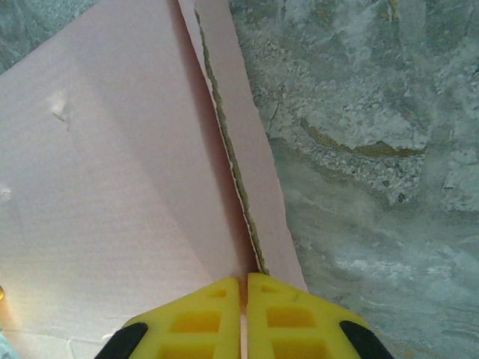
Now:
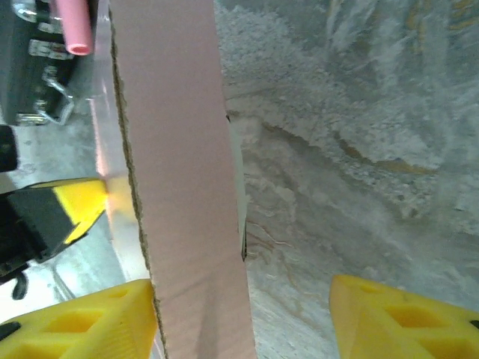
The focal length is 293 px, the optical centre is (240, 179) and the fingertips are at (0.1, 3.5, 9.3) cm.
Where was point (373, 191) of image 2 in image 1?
[353, 181]
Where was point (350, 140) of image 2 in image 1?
[321, 127]
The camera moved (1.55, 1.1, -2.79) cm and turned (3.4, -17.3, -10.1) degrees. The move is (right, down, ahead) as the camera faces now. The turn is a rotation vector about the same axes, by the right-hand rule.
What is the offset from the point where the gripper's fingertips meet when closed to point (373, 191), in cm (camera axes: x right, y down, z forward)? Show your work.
In image 1: (353, 181)
Lens distortion: small
With the camera's turn undone = (353, 181) rotated by (-3.4, 17.3, 10.1) degrees = (468, 233)
Disparity in x = 468 - 373 = 95 px
Pixels from centre = 468 - 240 = 228 px
Depth = (focal length * move right - pixels from centre * move ahead) / disparity = (293 * 1.55 - 228 * (-2.79)) / 95 = (454.15 - (-636.12)) / 95 = 1090.27 / 95 = 11.5 cm
Right of the camera = (x - centre x) * depth / focal length = (373 - 240) * 11.5 / 293 = 5.2 cm
Down from the camera = (y - centre y) * depth / focal length = (191 - 179) * 11.5 / 293 = 0.5 cm
From the fingertips = (right, down, depth) - fingertips = (5.2, 0.5, 11.5) - (0.1, 3.5, 9.3) = (5.1, -3.0, 2.2) cm
Between the fingers? no
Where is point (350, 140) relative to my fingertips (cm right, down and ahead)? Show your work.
In image 1: (321, 127)
Lens distortion: small
With the camera's turn undone = (321, 127) rotated by (-3.4, 17.3, 10.1) degrees = (435, 164)
Disparity in x = 435 - 350 = 85 px
Pixels from centre = 435 - 240 = 195 px
Depth = (focal length * move right - pixels from centre * move ahead) / disparity = (293 * 1.55 - 195 * (-2.79)) / 85 = (454.15 - (-544.05)) / 85 = 998.2 / 85 = 11.7 cm
Right of the camera = (x - centre x) * depth / focal length = (350 - 240) * 11.7 / 293 = 4.4 cm
Down from the camera = (y - centre y) * depth / focal length = (140 - 179) * 11.7 / 293 = -1.6 cm
From the fingertips = (right, down, depth) - fingertips = (4.4, -1.6, 11.7) - (0.1, 3.5, 9.3) = (4.3, -5.1, 2.4) cm
Between the fingers? no
